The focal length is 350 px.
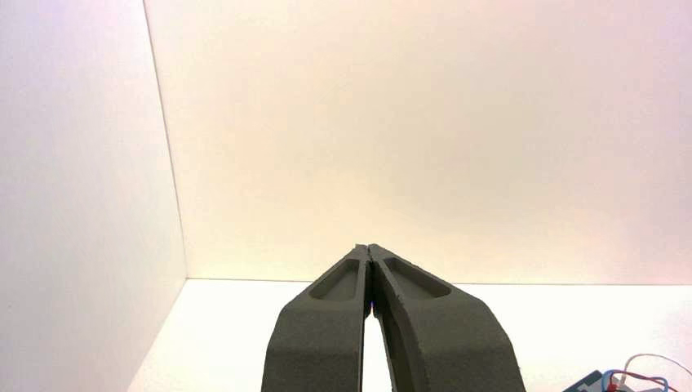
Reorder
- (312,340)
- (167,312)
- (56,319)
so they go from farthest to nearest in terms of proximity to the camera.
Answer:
(167,312) → (56,319) → (312,340)

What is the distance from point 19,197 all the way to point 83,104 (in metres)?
0.130

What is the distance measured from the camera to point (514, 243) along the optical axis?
678mm

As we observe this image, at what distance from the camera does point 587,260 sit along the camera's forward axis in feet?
2.276

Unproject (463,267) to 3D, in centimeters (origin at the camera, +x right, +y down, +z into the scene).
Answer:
(23.6, 14.2, 70.3)

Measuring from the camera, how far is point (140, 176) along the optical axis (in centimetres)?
51.0

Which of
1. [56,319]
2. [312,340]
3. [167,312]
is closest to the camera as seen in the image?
[312,340]

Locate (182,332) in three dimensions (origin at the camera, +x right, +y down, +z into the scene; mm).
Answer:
(-267, 225, 577)

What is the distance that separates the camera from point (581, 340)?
597 millimetres

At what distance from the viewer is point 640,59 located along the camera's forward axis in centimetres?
54.2

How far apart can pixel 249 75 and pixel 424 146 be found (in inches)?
12.05

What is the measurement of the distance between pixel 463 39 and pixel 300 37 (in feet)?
0.802

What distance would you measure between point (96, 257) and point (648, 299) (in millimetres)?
947

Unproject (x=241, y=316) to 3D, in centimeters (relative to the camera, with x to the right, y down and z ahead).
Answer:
(-18.2, 21.1, 61.9)

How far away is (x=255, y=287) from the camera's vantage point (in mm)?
692

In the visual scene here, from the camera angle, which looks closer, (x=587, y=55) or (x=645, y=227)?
(x=587, y=55)

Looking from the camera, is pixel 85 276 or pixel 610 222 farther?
pixel 610 222

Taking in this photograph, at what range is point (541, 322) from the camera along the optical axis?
0.631 meters

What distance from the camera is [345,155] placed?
1.977 ft

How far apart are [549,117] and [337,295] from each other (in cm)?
62.3

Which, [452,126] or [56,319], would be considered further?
[452,126]

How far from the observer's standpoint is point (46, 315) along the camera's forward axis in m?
0.348

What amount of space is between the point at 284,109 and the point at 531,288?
594mm
